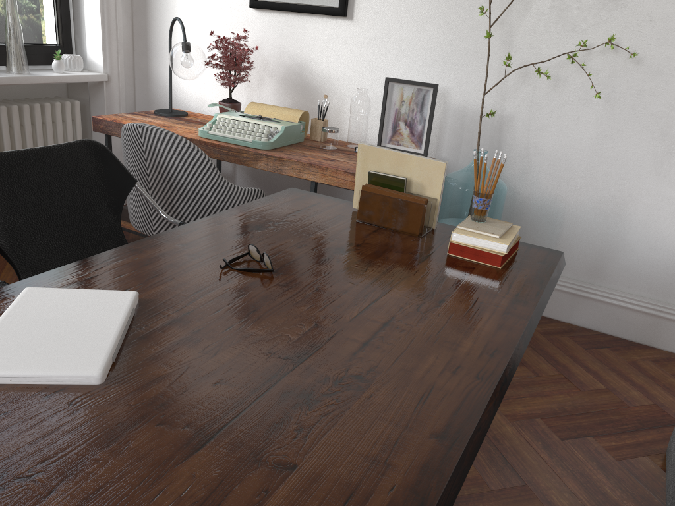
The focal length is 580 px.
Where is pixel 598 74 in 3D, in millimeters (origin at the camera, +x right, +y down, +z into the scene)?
(1216, -895, 2727)

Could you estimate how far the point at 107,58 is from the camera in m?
3.79

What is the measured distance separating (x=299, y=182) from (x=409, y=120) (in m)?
0.91

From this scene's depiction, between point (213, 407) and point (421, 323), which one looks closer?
point (213, 407)

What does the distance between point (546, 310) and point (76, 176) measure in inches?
94.2

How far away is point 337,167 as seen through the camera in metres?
2.64

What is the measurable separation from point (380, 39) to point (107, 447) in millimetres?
2815

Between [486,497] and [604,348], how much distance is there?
136cm

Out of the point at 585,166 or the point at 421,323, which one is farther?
the point at 585,166

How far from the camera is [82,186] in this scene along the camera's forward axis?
6.80 ft

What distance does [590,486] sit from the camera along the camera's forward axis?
1947 mm

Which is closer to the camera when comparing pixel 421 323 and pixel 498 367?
pixel 498 367

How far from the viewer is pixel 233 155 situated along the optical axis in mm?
2861

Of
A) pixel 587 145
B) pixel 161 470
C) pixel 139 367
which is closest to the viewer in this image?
pixel 161 470

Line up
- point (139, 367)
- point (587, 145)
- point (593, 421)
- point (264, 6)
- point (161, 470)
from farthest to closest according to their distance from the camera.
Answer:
point (264, 6)
point (587, 145)
point (593, 421)
point (139, 367)
point (161, 470)

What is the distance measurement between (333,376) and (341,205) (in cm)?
110

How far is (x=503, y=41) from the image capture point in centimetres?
287

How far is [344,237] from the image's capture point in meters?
1.75

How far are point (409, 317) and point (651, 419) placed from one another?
1.60 meters

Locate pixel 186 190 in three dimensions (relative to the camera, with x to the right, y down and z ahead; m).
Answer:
(-0.64, -0.32, 2.47)

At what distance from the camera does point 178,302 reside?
126 cm

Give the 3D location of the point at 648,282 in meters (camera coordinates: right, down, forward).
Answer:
(1.54, 0.09, 2.89)

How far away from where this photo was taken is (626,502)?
189 centimetres
